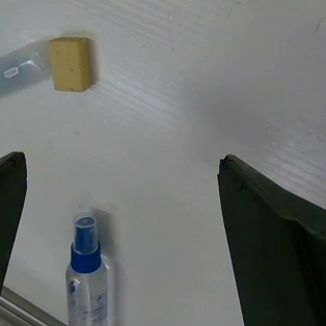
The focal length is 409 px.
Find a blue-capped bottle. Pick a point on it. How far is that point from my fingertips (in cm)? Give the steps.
Where the fingertips would meet: pixel (120, 162), depth ≈ 14.9 cm
Blue-capped bottle: pixel (87, 288), depth ≈ 30.3 cm
Ahead = object depth − fingertip depth = 30.3 − 14.9 = 15.4 cm
Right of the fingertips ≈ -3.1 cm
Down from the fingertips ≈ 11.4 cm
Distance = √(ahead² + right² + down²) = √(15.4² + (-3.1)² + 11.4²) = 19.4 cm
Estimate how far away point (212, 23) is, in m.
0.224
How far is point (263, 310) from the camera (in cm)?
9.7
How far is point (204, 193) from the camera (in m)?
0.266
